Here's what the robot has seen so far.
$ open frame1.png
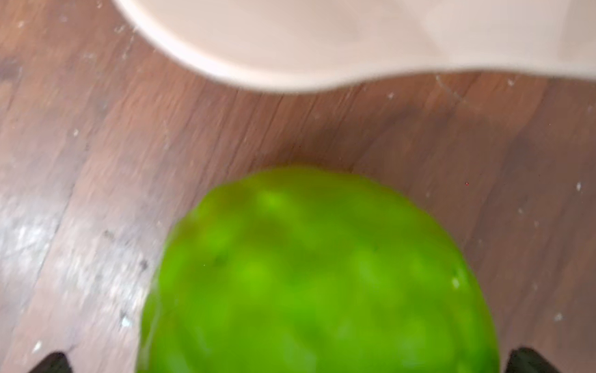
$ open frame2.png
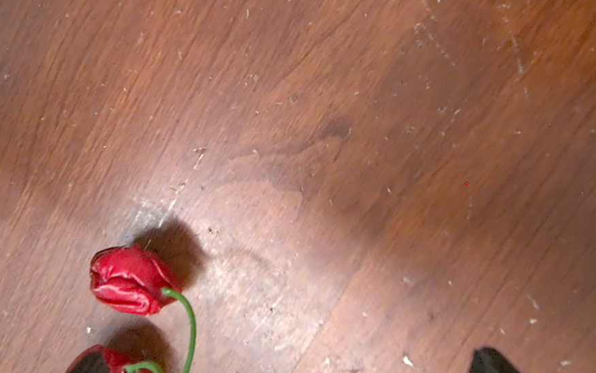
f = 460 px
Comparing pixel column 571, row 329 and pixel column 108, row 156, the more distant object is pixel column 108, row 156.
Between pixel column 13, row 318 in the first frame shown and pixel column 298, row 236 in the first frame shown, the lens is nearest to pixel column 298, row 236 in the first frame shown.
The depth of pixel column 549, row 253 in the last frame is 15.5 cm.
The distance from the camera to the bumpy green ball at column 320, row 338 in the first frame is 7.5 cm.
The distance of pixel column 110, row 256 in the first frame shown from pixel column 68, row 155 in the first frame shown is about 3.1 cm.
